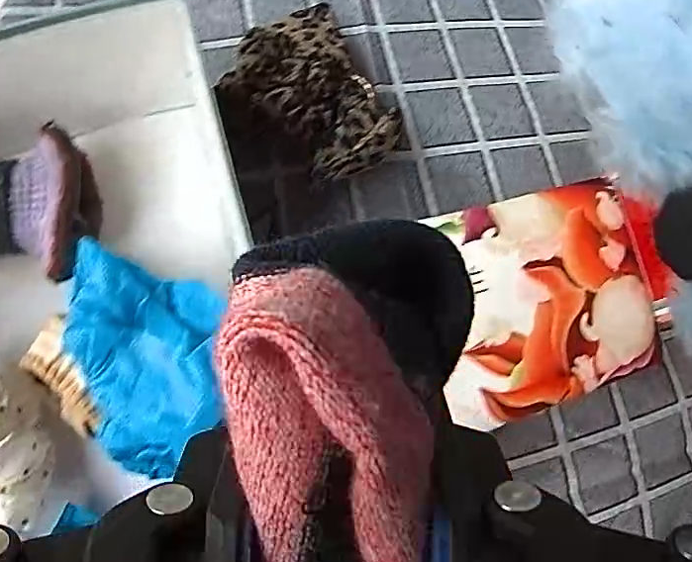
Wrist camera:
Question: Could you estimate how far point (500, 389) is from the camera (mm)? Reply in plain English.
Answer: Roughly 233 millimeters.

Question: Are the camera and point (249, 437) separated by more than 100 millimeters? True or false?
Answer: False.

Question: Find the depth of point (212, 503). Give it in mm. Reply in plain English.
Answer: I'd estimate 81 millimeters.

